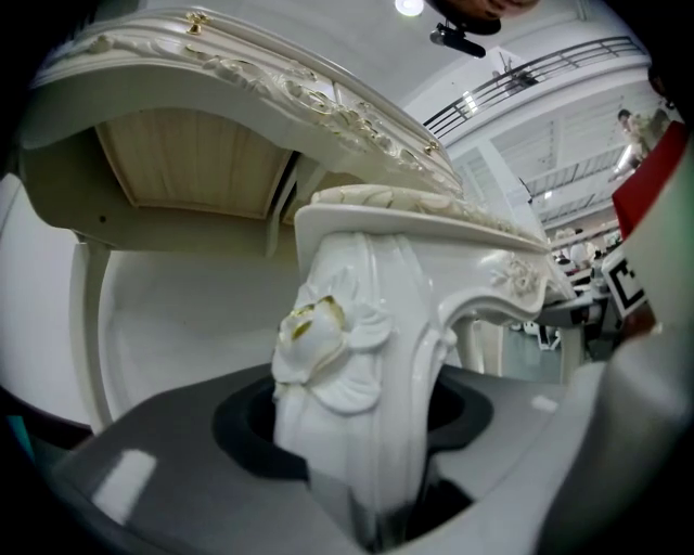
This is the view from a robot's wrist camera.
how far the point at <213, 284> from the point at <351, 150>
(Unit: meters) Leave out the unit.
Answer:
0.396
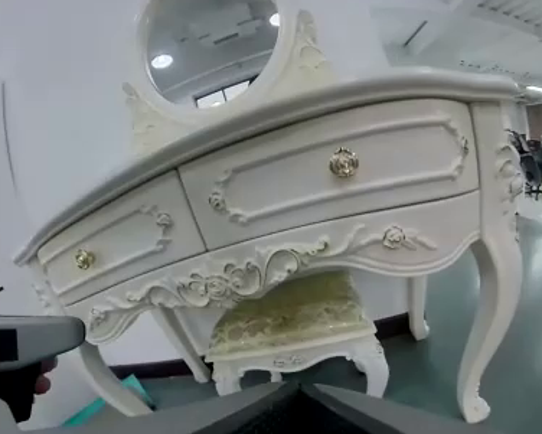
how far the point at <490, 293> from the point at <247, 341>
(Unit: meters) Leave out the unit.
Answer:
0.454
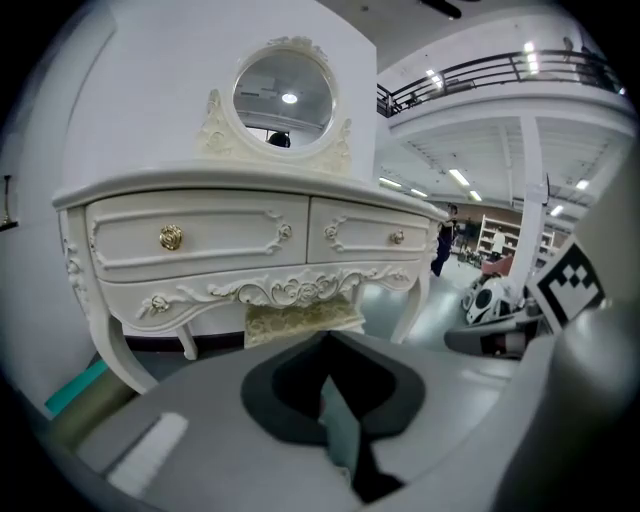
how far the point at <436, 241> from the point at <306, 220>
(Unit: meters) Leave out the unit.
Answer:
0.461
